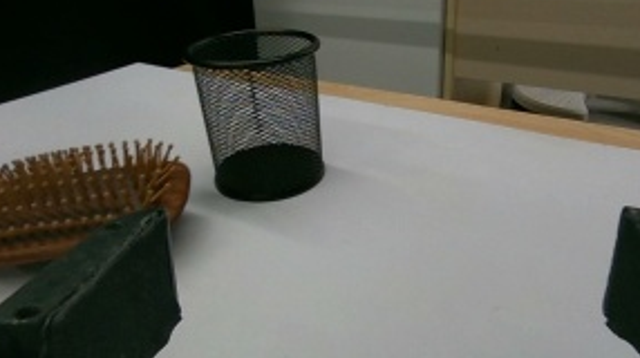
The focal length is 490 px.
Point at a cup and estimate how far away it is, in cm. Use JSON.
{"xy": [256, 115], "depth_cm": 30.6}
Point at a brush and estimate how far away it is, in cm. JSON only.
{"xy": [68, 202], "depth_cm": 30.0}
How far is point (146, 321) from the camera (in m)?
0.082
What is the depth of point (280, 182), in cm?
33.3
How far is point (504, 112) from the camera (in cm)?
51.1
